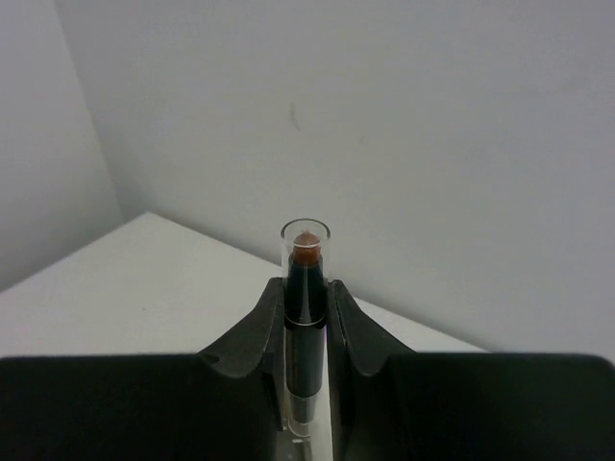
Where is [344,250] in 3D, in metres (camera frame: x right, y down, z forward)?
(0.035, 0.017, 0.439)

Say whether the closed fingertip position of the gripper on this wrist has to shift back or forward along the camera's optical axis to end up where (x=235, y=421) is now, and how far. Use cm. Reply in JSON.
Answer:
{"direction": "back", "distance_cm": 9.7}

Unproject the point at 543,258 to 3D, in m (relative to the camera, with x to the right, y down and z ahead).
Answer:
(0.198, 0.020, 0.324)

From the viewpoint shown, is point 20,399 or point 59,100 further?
point 59,100

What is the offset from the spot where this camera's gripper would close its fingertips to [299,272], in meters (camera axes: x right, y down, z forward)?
(-0.002, -0.009, -0.023)

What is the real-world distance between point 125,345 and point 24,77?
391 millimetres

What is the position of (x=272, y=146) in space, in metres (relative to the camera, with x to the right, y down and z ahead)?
(-0.047, -0.100, 0.424)

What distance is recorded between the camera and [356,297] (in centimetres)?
46.6

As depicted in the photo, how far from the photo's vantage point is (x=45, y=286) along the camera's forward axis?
1.520 ft

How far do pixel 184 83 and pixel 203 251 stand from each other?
0.712 feet

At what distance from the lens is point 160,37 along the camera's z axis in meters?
0.436

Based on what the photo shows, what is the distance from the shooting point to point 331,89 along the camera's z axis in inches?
13.98

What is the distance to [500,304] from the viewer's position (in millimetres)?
366

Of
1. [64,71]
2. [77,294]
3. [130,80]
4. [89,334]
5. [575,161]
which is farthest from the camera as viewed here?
[64,71]

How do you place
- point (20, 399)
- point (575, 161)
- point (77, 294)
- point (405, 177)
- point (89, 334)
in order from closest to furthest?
point (20, 399) → point (575, 161) → point (405, 177) → point (89, 334) → point (77, 294)

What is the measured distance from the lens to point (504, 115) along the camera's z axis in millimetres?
289

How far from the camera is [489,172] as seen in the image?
1.031 feet

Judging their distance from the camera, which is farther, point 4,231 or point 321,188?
point 4,231

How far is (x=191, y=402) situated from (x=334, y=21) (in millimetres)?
352

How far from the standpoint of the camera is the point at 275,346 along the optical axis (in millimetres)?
85

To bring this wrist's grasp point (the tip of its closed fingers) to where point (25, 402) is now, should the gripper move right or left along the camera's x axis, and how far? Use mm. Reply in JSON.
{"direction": "left", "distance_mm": 22}

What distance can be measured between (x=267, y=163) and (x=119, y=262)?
24.6cm

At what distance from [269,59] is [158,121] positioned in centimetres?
21.5

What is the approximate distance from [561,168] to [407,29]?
0.161 metres

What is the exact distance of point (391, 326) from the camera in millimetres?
416

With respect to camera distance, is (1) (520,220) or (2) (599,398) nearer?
(2) (599,398)

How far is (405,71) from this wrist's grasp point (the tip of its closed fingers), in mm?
240
